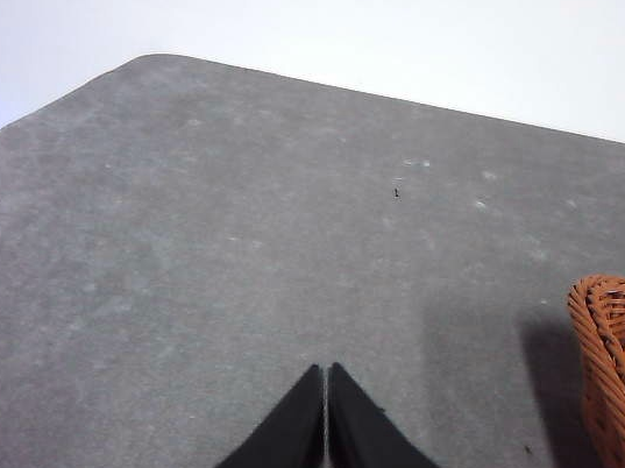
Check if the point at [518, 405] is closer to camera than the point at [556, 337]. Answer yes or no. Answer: Yes.
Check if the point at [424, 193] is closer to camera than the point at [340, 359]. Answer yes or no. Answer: No.
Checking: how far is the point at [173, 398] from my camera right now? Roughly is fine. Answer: 10 inches.
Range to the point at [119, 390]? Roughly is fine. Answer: 10 inches.
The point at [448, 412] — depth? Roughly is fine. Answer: 11 inches.
